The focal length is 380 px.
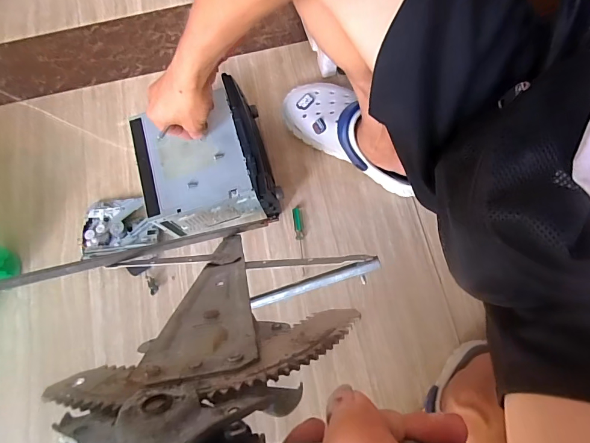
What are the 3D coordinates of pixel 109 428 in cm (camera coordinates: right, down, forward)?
(-7.7, 8.5, 15.6)

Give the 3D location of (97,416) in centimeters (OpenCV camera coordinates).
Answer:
(-8.7, 8.6, 16.7)

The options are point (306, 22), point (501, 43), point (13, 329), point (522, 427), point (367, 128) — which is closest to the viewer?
point (522, 427)

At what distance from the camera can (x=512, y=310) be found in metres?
0.35

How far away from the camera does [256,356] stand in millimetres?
196

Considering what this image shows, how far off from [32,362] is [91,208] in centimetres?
25.7

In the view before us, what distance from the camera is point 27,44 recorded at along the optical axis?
0.72 meters

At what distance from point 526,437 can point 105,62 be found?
81.0 centimetres

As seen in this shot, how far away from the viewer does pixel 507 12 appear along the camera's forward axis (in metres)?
0.33

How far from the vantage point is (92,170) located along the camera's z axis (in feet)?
2.16

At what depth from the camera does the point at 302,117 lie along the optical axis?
617 mm

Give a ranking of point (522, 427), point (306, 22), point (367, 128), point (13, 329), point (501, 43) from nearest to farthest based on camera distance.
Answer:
point (522, 427) < point (501, 43) < point (306, 22) < point (367, 128) < point (13, 329)

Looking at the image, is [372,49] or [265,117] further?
[265,117]

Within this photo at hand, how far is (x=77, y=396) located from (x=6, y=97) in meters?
0.74

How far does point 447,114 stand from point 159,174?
37.9cm

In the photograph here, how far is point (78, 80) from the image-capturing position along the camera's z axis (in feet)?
2.29

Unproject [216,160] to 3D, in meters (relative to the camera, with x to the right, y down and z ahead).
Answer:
(-0.112, -0.087, 0.541)

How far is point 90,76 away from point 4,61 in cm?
17.1

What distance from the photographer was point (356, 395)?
0.14 m

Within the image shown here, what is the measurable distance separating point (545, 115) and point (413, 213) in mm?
358

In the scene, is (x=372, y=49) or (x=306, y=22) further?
(x=306, y=22)

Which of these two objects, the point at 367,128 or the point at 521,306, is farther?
the point at 367,128

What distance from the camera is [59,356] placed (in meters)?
0.60
